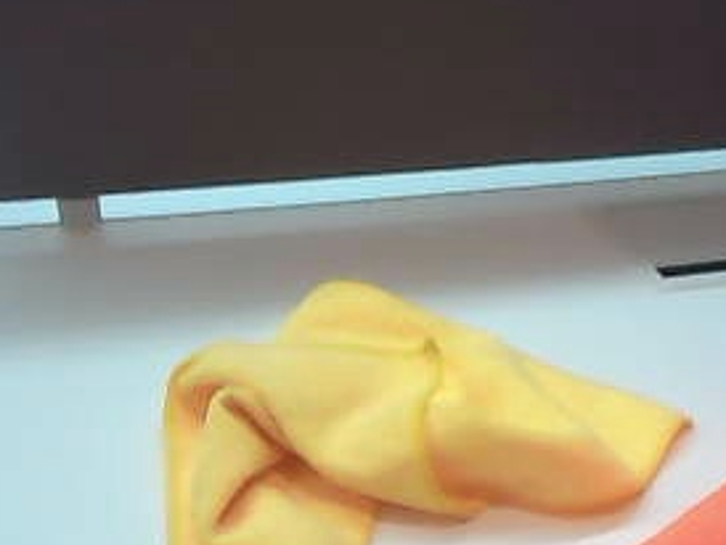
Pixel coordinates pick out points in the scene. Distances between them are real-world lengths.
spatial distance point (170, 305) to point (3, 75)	0.148 meters.
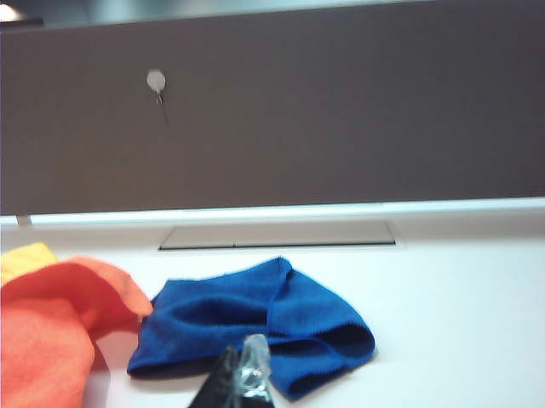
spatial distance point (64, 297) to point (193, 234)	0.295 meters.
